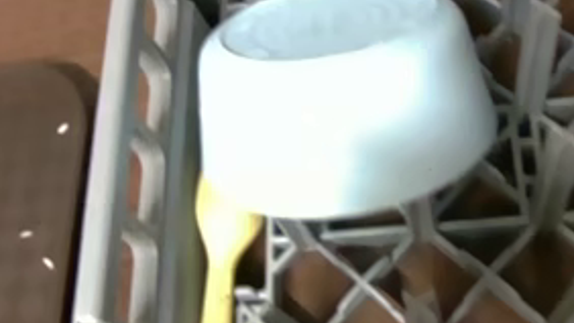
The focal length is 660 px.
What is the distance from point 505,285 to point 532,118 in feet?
0.27

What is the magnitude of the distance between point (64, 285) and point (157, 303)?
10.0cm

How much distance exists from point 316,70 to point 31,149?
8.67 inches

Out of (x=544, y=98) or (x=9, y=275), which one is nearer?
(x=544, y=98)

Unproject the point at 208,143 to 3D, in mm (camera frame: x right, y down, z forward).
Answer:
(-28, -6, 246)

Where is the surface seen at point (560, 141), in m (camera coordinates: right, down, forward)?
(0.090, -0.007, 0.209)

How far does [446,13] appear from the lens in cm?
22.8

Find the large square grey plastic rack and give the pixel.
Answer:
(123,252)

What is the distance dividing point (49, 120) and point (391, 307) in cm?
21.9

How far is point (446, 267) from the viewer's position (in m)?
0.29

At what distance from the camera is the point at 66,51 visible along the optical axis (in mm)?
400

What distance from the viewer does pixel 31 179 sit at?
1.203 feet

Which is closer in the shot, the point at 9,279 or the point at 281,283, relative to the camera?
the point at 281,283

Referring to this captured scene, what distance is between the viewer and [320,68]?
21.1cm

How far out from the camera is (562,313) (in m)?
0.22

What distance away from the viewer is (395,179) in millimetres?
215

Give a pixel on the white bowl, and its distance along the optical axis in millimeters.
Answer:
(349,102), 211 millimeters

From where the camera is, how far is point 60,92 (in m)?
0.38

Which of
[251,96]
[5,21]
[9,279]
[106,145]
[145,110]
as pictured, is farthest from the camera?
[5,21]
